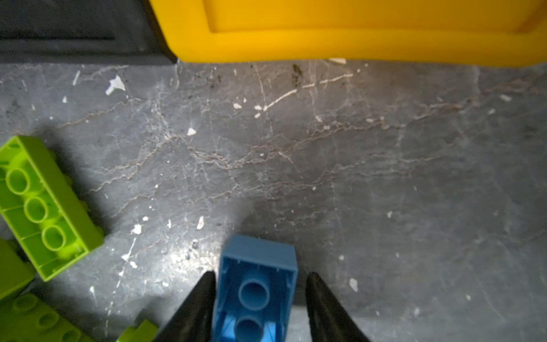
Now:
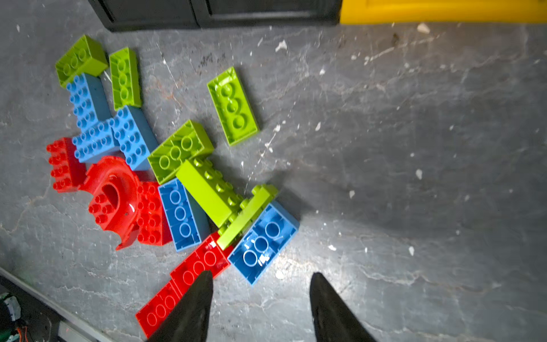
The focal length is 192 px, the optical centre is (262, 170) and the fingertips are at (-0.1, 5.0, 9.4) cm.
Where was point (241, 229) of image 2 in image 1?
out of view
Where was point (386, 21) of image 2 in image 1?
[255, 59]
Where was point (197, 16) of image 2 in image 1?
out of view
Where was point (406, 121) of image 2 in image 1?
[328, 209]
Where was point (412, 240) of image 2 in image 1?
out of view
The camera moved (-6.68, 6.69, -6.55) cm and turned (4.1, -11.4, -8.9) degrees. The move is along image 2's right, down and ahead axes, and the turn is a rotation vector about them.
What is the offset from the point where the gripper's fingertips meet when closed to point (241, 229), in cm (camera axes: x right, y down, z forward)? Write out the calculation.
In image 1: out of view, so can't triangulate
Estimated depth ~ 15.9 cm
Right of the camera ~ -1.8 cm
Down from the camera ~ 4.6 cm
From the fingertips = (right, down, depth) - fingertips = (-1.8, 4.6, 15.9) - (-0.1, 5.0, 9.4) = (-1.7, -0.4, 6.5) cm
If I closed now, would that point be between the fingertips? no
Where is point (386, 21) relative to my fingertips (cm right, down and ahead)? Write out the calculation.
In image 1: (255, 59)
Lens distortion: small
With the camera's turn undone = (255, 59) rotated by (-4.1, 11.4, 8.9) degrees = (309, 78)
Shift in x = 309 - 386 = -77 px
Pixels from centre = 309 - 262 = 47 px
Depth = (focal length * move right - pixels from centre * move ahead) / shift = (192 * (-6.68) - 47 * (-6.55)) / (-77) = (-1282.56 - (-307.85)) / (-77) = -974.71 / (-77) = 12.7 cm
Right of the camera ~ 8.3 cm
Down from the camera ~ -9.3 cm
From the fingertips = (right, down, depth) - fingertips = (8.3, -9.3, 12.7) - (-0.1, 5.0, 9.4) = (8.4, -14.3, 3.3) cm
If I closed now, would that point be between the fingertips? no
